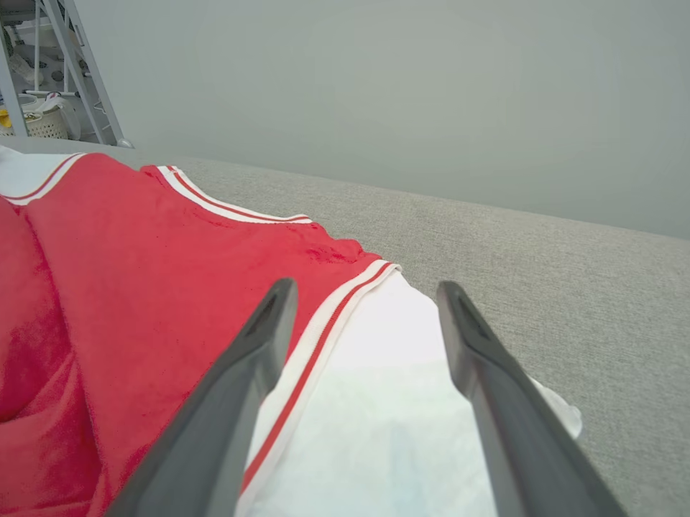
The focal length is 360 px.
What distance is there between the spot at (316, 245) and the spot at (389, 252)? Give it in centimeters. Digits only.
4.9
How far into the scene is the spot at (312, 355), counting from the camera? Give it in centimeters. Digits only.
16.7
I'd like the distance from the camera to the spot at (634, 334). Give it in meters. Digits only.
0.188
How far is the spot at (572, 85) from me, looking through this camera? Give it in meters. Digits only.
0.373
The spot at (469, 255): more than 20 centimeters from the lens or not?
Yes.
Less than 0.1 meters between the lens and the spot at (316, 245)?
No.
